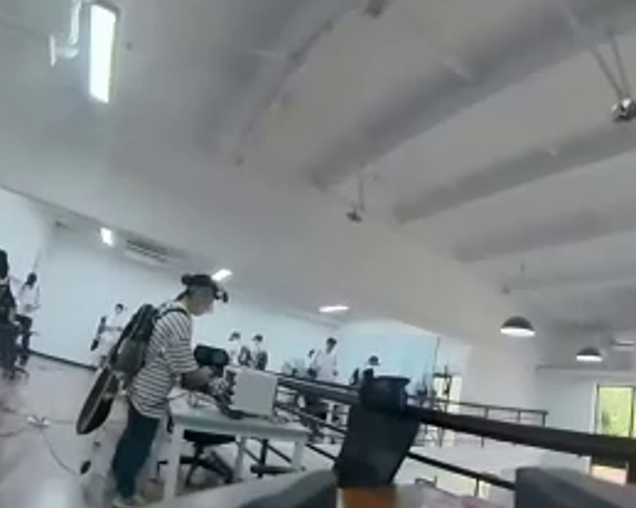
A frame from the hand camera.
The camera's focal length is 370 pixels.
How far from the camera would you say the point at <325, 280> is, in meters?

Maybe 5.073 meters.

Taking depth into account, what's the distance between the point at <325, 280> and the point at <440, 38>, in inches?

That's roughly 131.0 inches.

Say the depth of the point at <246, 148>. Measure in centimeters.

Looks like 457.4 centimeters.

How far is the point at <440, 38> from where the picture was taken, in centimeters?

About 257.5 centimeters.

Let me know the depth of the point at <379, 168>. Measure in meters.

About 4.531 meters.

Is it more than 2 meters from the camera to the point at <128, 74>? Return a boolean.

True

